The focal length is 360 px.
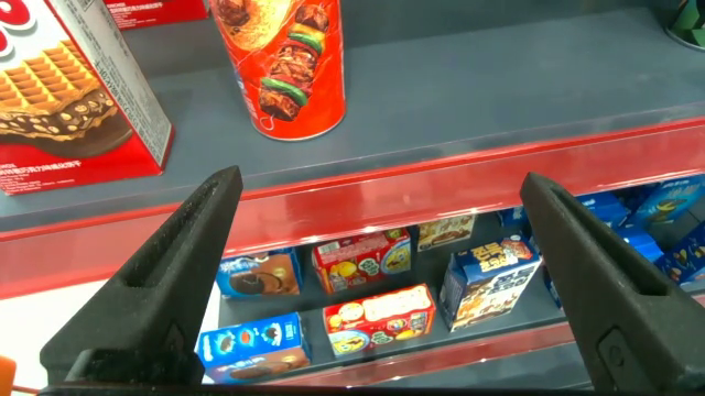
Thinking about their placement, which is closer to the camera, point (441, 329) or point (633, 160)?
point (633, 160)

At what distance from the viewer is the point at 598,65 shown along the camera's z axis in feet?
0.890

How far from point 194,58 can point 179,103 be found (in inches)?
2.38

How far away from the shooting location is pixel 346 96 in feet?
0.863

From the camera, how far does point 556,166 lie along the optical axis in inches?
8.61

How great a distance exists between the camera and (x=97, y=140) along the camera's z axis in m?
0.199

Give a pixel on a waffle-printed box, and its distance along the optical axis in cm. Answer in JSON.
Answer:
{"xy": [66, 99], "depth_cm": 17.9}

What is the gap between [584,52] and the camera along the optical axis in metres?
0.283

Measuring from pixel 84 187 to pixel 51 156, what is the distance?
0.025 metres

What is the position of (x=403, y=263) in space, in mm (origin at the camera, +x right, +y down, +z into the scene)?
(84, 98, 579)

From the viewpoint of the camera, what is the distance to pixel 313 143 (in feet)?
0.770

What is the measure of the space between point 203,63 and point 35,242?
17.7 cm

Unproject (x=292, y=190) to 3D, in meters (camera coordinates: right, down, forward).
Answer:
(-0.034, -0.007, 0.207)

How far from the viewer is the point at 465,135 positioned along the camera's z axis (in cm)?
23.1

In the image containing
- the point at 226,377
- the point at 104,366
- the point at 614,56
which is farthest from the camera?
the point at 226,377

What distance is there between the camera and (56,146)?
197 mm

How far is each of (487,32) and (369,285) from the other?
0.410 meters

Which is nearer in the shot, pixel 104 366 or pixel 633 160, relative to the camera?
pixel 104 366
